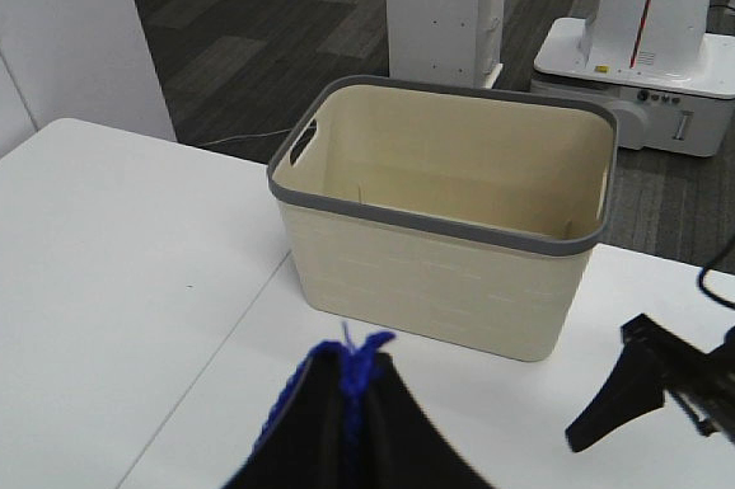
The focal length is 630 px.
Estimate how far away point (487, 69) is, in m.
2.312
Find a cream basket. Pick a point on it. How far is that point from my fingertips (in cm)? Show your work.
Where the fingertips would meet: at (345, 398), depth ≈ 12.1 cm
Cream basket: at (425, 281), depth ≈ 68.8 cm
Forward = object depth - fingertip depth = 68.8 - 12.1 = 56.7 cm
Right of the fingertips ≈ 8.7 cm
Down from the fingertips ≈ 2.0 cm
Distance = √(forward² + right² + down²) = √(56.7² + 8.7² + 2.0²) = 57.4 cm
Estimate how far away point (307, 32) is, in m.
2.911
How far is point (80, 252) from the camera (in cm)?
92.2
